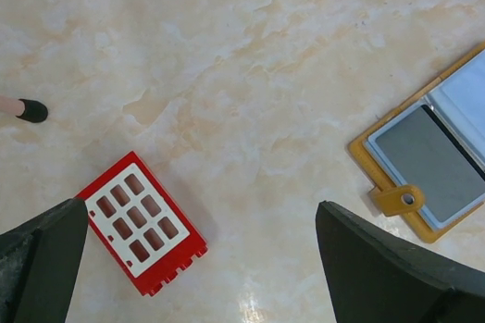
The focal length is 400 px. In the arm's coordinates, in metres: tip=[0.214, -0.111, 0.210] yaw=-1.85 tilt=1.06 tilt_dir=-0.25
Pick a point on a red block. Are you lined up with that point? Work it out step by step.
Red block: pixel (152, 239)
Where the gripper would land, going straight down: (211, 227)
Gap right in the picture: about -0.046 m
Gap up in the picture: about -0.009 m
Picture right, in the arm's axes = (cos(yaw), sin(yaw)) = (cos(-1.85), sin(-1.85)) = (-0.276, -0.961)
Picture up, in the arm's axes = (-sin(yaw), cos(yaw)) = (0.961, -0.276)
Move = gap right * picture right + gap up * picture up = -0.046 * (-0.276, -0.961) + (-0.009) * (0.961, -0.276) = (0.004, 0.047) m
Target = tip + move = (0.214, -0.111) + (0.004, 0.047) = (0.218, -0.064) m
Length of the move = sqrt(0.004^2 + 0.047^2) = 0.047 m
Lined up (within 0.02 m)? 0.047 >= 0.02, so no
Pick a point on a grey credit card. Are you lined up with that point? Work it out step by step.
Grey credit card: pixel (424, 153)
Where the gripper would land, going straight down: (211, 227)
Gap right in the picture: about 0.175 m
Gap up in the picture: about 0.060 m
Picture right, in the arm's axes = (cos(yaw), sin(yaw)) = (cos(-1.85), sin(-1.85)) = (-0.276, -0.961)
Picture up, in the arm's axes = (-sin(yaw), cos(yaw)) = (0.961, -0.276)
Move = gap right * picture right + gap up * picture up = 0.175 * (-0.276, -0.961) + 0.060 * (0.961, -0.276) = (0.009, -0.185) m
Target = tip + move = (0.214, -0.111) + (0.009, -0.185) = (0.223, -0.296) m
Length of the move = sqrt(0.009^2 + (-0.185)^2) = 0.185 m
Lined up (within 0.02 m)? 0.185 >= 0.02, so no
